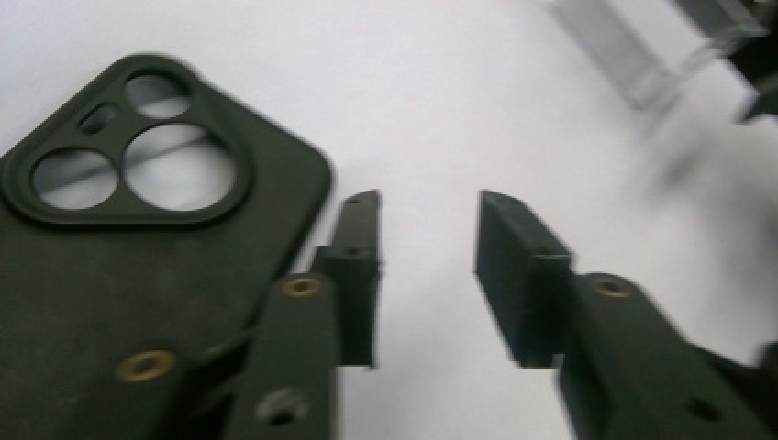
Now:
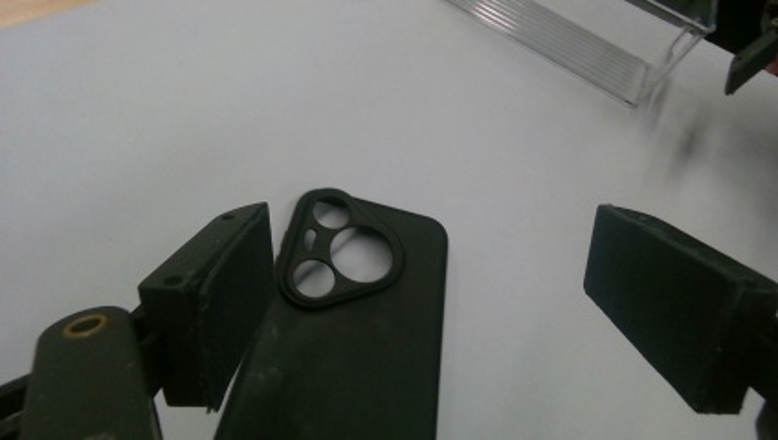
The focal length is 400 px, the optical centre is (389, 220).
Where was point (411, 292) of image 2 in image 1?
[239, 244]
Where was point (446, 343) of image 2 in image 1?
hidden
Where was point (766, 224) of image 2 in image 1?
[731, 283]
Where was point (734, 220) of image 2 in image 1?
[701, 270]
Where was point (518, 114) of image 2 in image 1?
[497, 66]
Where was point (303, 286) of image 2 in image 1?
[71, 190]
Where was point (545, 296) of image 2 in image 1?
[447, 300]
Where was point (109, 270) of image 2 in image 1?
out of view
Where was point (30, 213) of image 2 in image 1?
out of view
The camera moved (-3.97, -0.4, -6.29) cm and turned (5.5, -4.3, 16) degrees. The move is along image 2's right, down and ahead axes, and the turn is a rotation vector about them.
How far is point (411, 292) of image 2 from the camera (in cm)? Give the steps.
In image 1: (239, 244)
Lens distortion: small
Corrected for the turn = (239, 244) rotated by (-5.5, 4.3, -16) degrees = (288, 318)
Parallax in x = 288 − 411 = -123 px
Pixels from centre = 288 − 389 = -101 px
Depth = (focal length × move right − pixels from centre × move ahead) / parallax = (400 × (-3.97) − (-101) × (-6.29)) / (-123) = (-1588 − 635.29) / (-123) = -2223.29 / (-123) = 18.1 cm
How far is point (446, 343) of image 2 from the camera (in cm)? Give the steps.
In image 1: hidden, so can't triangulate
Estimated depth ≈ 18.1 cm
